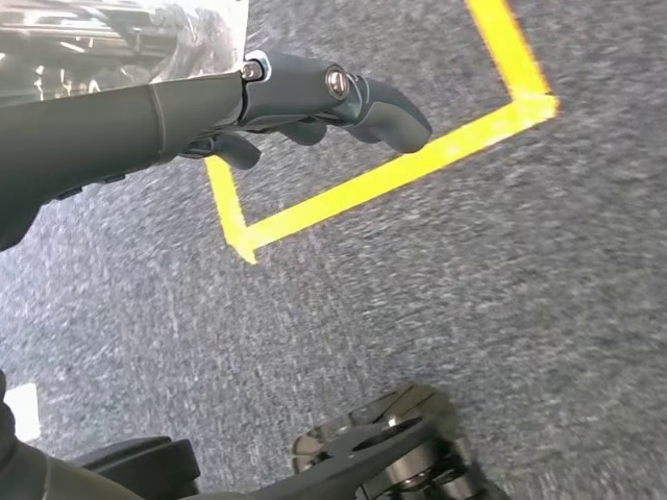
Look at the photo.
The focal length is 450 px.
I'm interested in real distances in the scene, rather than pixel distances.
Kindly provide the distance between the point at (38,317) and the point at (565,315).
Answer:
95.7 cm
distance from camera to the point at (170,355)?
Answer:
76.1 cm
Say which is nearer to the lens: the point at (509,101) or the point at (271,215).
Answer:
the point at (509,101)
